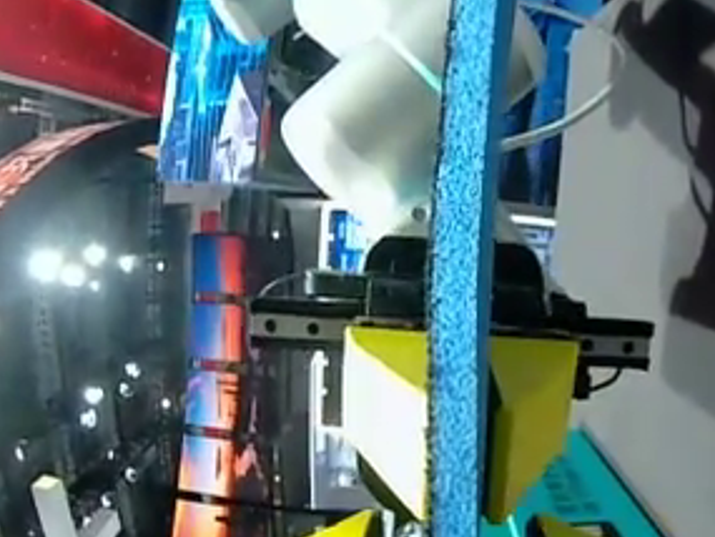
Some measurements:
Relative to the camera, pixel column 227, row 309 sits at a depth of 568.1 centimeters.
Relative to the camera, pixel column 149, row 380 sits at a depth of 579.4 centimeters.
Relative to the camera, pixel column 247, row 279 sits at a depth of 564.8 centimeters.
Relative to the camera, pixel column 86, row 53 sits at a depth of 384.0 centimeters.
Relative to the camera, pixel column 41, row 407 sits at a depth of 440.1 centimeters.
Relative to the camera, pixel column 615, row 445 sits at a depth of 52.7 centimeters.
